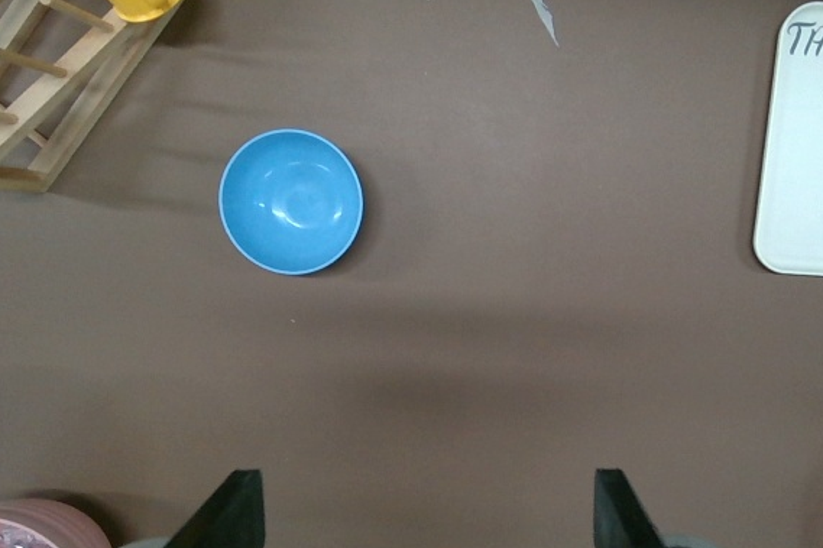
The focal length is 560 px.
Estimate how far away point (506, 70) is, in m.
0.55
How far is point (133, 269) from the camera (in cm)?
58.0
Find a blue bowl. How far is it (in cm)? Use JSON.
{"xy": [290, 184], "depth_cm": 55.3}
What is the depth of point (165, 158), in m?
0.57
